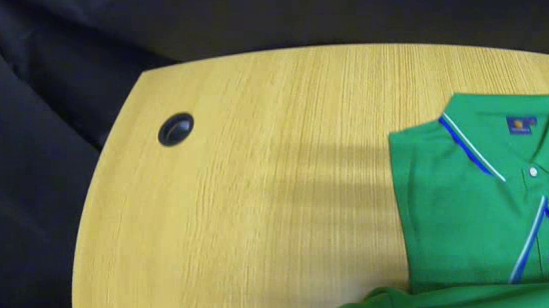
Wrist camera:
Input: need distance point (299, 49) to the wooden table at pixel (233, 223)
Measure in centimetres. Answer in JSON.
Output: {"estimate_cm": 31.1}
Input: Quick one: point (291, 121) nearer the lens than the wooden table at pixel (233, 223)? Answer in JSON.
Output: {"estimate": false}
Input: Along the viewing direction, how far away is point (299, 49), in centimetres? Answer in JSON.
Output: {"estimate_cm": 47.9}
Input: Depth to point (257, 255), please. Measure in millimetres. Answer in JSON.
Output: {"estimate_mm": 301}
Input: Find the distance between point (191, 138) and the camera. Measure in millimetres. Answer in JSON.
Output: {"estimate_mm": 428}
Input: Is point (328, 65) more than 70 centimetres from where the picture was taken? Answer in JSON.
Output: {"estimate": false}
